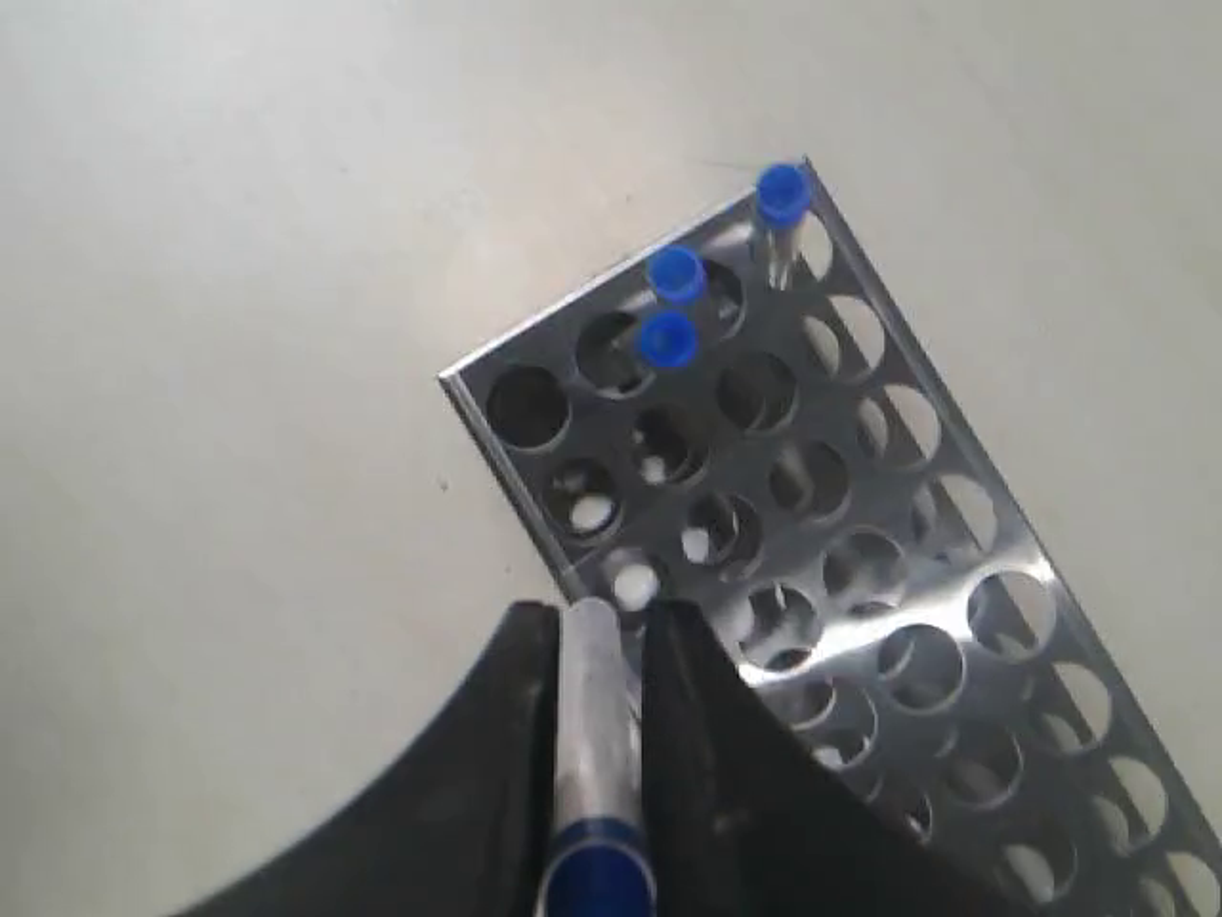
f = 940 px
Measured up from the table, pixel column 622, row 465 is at 9 centimetres.
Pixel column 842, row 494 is 8 centimetres above the table.
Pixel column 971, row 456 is 9 centimetres above the table.
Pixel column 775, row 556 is 8 centimetres above the table.
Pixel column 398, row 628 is 0 centimetres above the table.
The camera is 32 centimetres above the table.
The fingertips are 20 centimetres off the table.
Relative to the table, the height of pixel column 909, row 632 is 8 centimetres.
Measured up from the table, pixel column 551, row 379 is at 9 centimetres.
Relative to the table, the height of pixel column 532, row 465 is 9 centimetres.
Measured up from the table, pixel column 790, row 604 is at 8 centimetres.
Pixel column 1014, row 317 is 0 centimetres above the table.
